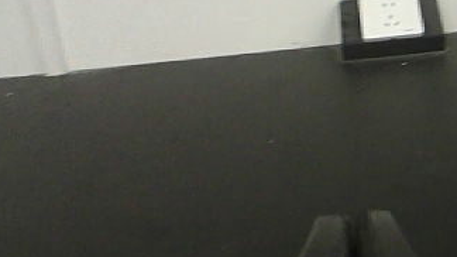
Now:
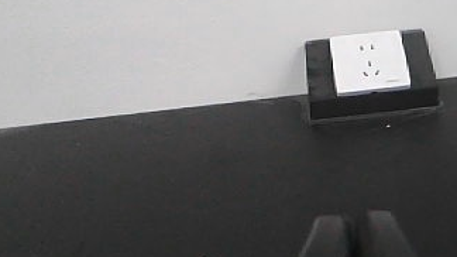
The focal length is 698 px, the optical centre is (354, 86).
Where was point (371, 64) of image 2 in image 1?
[392, 17]
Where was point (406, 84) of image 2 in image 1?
[420, 32]
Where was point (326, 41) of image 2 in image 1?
[356, 0]
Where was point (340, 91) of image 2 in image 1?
[367, 37]
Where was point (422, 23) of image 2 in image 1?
out of view
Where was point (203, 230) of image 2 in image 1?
[265, 127]
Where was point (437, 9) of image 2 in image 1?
out of view
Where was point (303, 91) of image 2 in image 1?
[338, 40]
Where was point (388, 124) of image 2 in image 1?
[404, 63]
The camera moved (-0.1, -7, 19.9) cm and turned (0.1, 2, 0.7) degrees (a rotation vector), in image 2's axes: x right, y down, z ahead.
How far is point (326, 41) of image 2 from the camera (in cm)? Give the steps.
Match in image 1: (356, 0)
Lens distortion: small
Corrected for the turn = (356, 0) rotated by (-0.1, -2, -0.7) degrees = (331, 1)
Disparity in y = 1 - 41 = -40 px
Pixels from centre = 1 - 86 = -85 px
Depth = (focal length * move down - pixels from centre * move ahead) / disparity = (698 * (-7) - (-85) * 19.9) / (-40) = (-4886 - (-1691.5)) / (-40) = -3194.5 / (-40) = 79.9 cm
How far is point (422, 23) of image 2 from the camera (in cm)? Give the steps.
Match in image 1: out of view, so can't triangulate
Depth ≈ 83.4 cm
